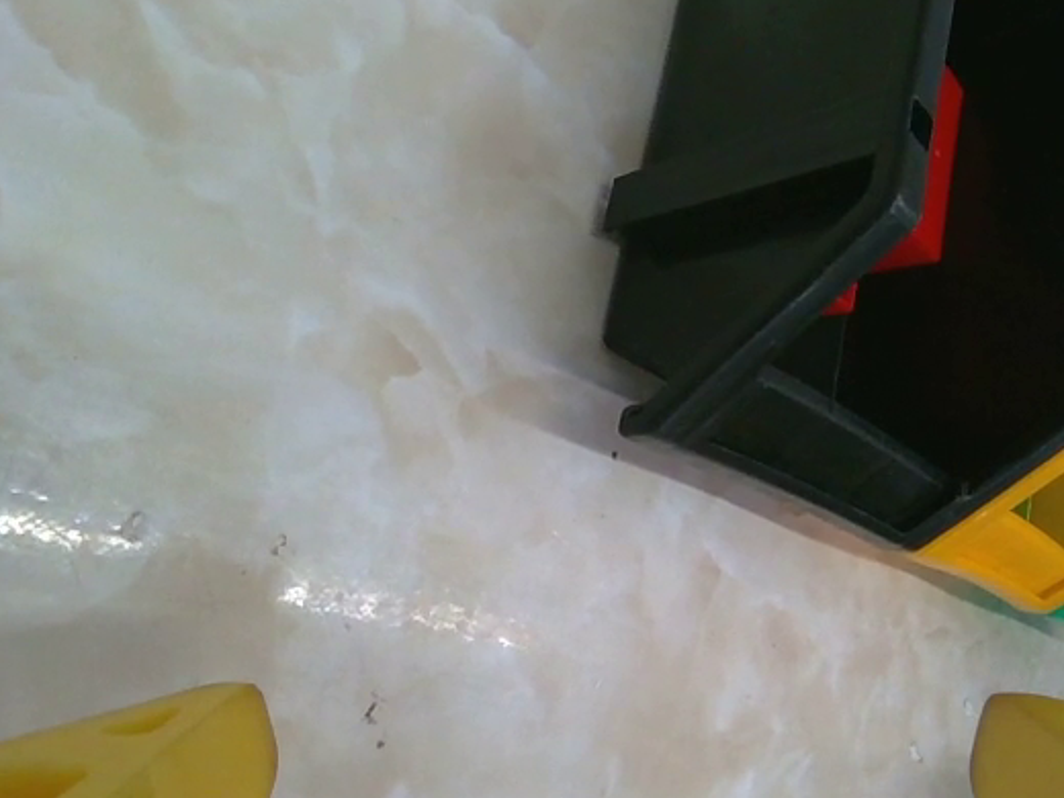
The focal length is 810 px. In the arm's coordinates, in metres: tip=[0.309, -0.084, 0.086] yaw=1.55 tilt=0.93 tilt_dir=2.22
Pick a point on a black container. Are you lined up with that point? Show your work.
Black container: pixel (901, 410)
Going straight down, the gripper lands at: (327, 645)
Error right in the image ~ 0.156 m
Error up in the image ~ 0.052 m
Image right, in the arm's axes = (cos(yaw), sin(yaw)) = (cos(1.55), sin(1.55)) = (0.021, 1.000)
Image up, in the arm's axes = (-sin(yaw), cos(yaw)) = (-1.000, 0.021)
Move = error right * image right + error up * image up = 0.156 * (0.021, 1.000) + 0.052 * (-1.000, 0.021) = (-0.049, 0.157) m
Target = tip + move = (0.309, -0.084) + (-0.049, 0.157) = (0.260, 0.073) m
Distance to move = sqrt((-0.049)**2 + 0.157**2) = 0.164 m
Lined up (within 0.02 m)? 0.164 >= 0.02, so no
